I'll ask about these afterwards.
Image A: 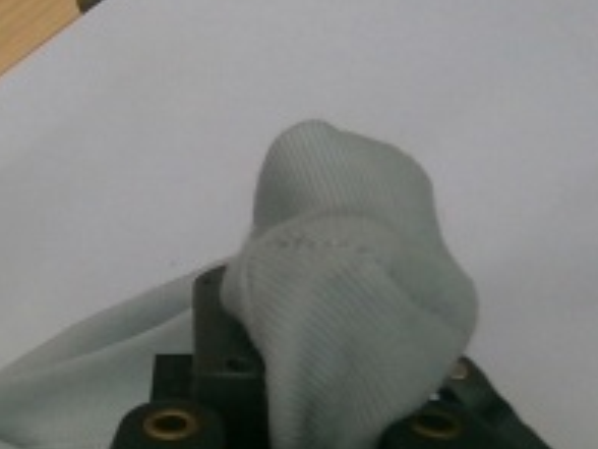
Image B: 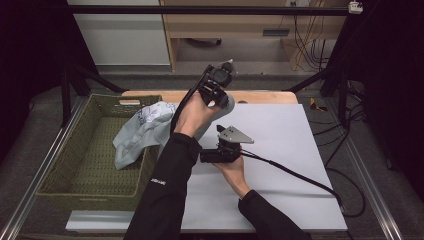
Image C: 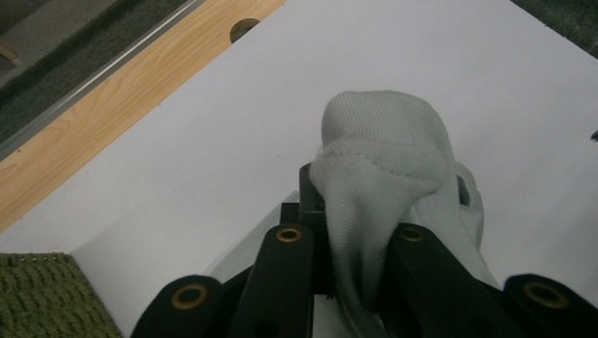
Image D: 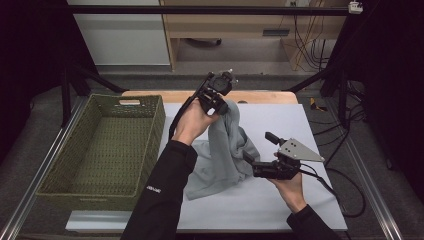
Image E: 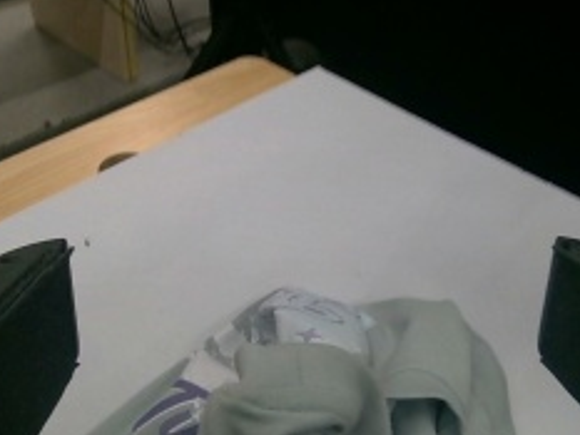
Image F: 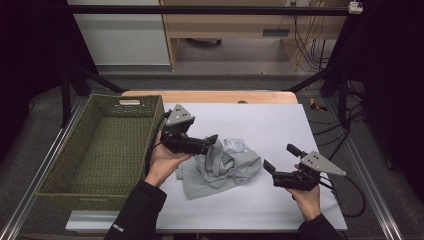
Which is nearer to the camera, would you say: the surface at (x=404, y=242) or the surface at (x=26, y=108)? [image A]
the surface at (x=404, y=242)

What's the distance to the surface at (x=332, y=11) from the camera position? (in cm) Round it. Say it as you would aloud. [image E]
one hundred seven centimetres

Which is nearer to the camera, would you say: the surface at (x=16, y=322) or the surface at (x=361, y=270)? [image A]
the surface at (x=361, y=270)

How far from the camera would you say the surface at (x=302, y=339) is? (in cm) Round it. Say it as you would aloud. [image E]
thirty-one centimetres

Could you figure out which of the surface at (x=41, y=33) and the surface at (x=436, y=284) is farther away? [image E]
the surface at (x=41, y=33)

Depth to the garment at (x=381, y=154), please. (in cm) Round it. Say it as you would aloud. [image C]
eight centimetres

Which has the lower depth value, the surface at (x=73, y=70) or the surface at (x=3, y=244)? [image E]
the surface at (x=3, y=244)

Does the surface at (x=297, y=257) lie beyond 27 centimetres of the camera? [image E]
yes

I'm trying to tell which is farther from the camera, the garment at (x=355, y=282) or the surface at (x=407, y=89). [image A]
the surface at (x=407, y=89)

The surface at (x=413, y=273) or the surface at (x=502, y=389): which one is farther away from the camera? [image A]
the surface at (x=502, y=389)

